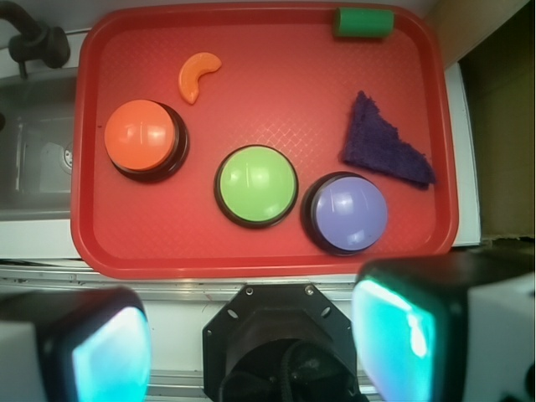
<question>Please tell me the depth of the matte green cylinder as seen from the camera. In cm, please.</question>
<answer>28.8</answer>
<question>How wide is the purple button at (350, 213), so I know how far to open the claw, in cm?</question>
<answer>8.1</answer>
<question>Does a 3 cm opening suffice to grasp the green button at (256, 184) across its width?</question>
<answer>no</answer>
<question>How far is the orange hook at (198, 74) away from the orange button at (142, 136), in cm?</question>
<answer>9.5</answer>
